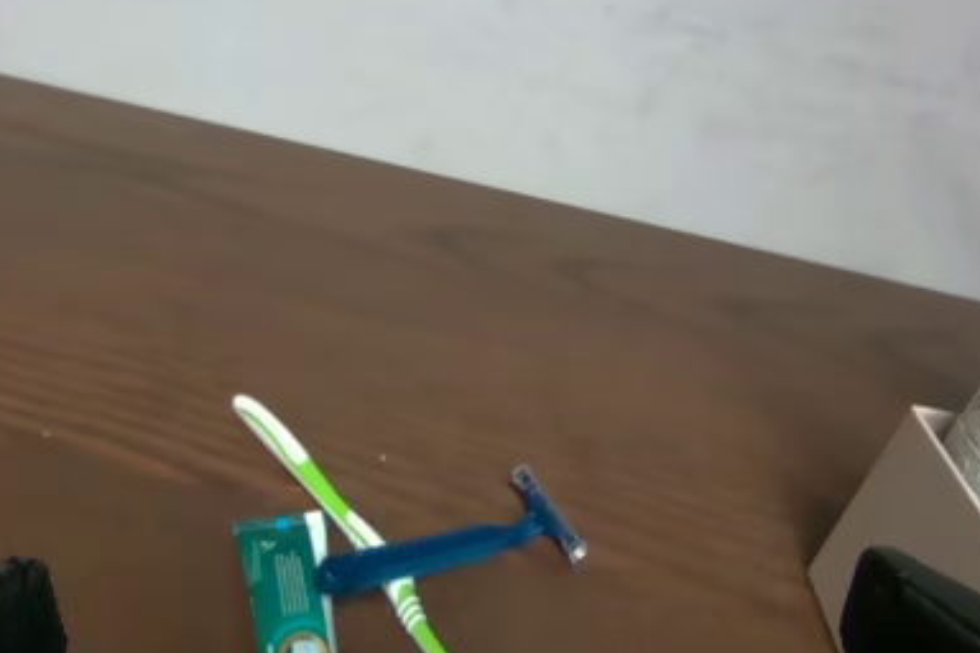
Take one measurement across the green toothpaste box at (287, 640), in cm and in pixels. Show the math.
True size ≈ 2.3 cm
Endpoints: (260, 645), (333, 634)
Size in pixels = √((333 − 260)² + (645 − 634)²) = 74 px
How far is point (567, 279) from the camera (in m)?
0.53
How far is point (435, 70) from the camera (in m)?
0.58
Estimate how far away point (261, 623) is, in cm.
26.2
